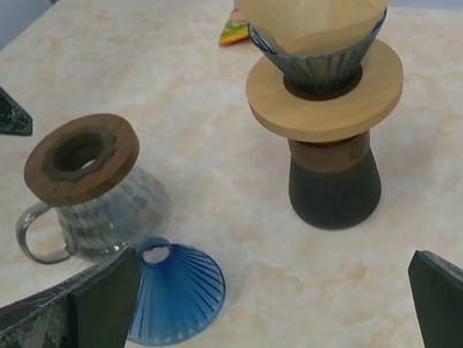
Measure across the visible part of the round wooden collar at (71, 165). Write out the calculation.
Physical size ~ 9.5 cm
Opposite edges: (33, 190), (131, 129)
Size in pixels = sqrt((131 - 33)**2 + (190 - 129)**2) = 115 px
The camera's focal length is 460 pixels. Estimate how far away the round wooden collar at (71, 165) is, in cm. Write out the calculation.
Depth = focal length * physical size / size in pixels = 460 * 9.5 / 115 = 38.0 cm
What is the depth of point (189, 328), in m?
0.388
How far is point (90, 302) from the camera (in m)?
0.109
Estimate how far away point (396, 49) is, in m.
0.587
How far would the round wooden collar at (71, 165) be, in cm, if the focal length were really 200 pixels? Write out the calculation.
Depth = focal length * physical size / size in pixels = 200 * 9.5 / 115 = 16.5 cm
